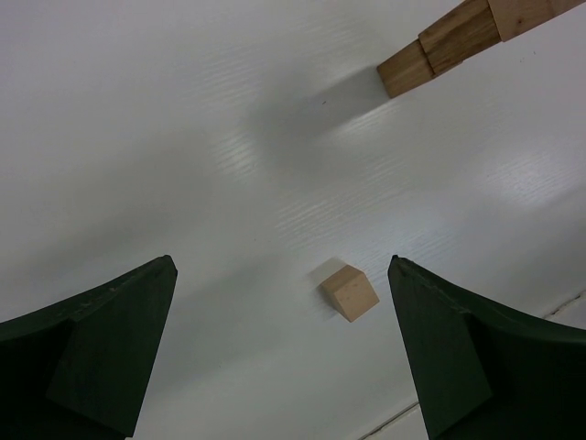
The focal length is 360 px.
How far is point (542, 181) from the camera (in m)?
0.354
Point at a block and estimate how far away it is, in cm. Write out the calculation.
Pixel: (349, 289)
Edge pixels: (336, 272), (365, 312)
Apparent size = √((365 - 336)² + (312 - 272)²) = 49 px
True size ≈ 3.9 cm
Distance from the camera = focal length × true size / apparent size = 360 × 3.9 / 49 = 28.7 cm
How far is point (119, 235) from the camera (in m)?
0.257
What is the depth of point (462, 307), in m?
0.089
